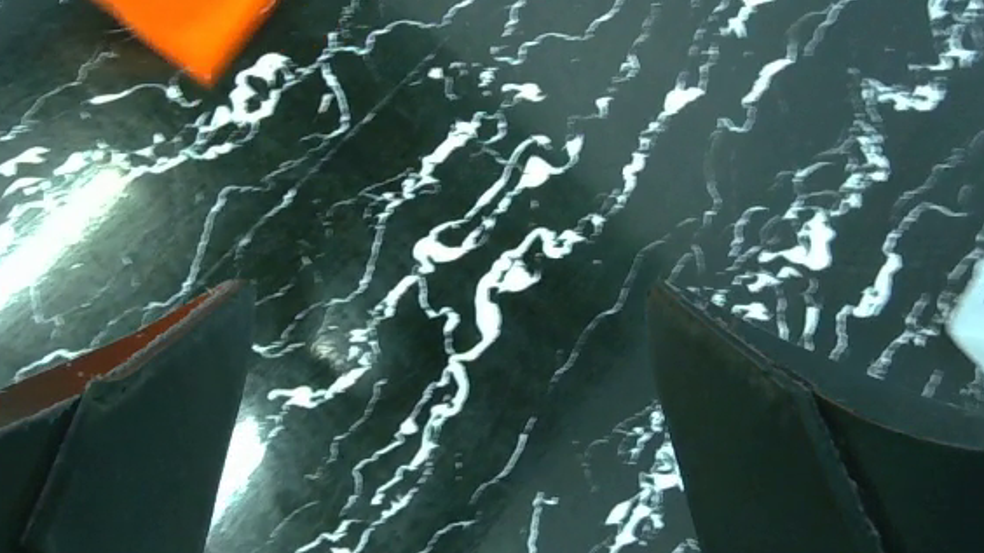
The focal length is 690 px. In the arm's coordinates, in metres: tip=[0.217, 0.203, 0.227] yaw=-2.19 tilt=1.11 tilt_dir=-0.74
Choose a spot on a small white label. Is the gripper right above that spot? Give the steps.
Small white label: at (977, 323)
Where the gripper would land: (362, 338)
Offset right in the picture ≈ 0.395 m
Offset up in the picture ≈ 0.008 m
Picture right, in the arm's axes = (cos(yaw), sin(yaw)) = (cos(-2.19), sin(-2.19)) = (-0.580, -0.814)
Picture up, in the arm's axes = (-sin(yaw), cos(yaw)) = (0.814, -0.580)
Move = offset right × picture right + offset up × picture up = 0.395 × (-0.580, -0.814) + 0.008 × (0.814, -0.580) = (-0.223, -0.326) m
Goal = tip + move = (0.217, 0.203) + (-0.223, -0.326) = (-0.006, -0.123) m
Distance to move = √((-0.223)² + (-0.326)²) = 0.395 m
Lined up (within 0.02 m)? 0.395 ≥ 0.02, so no
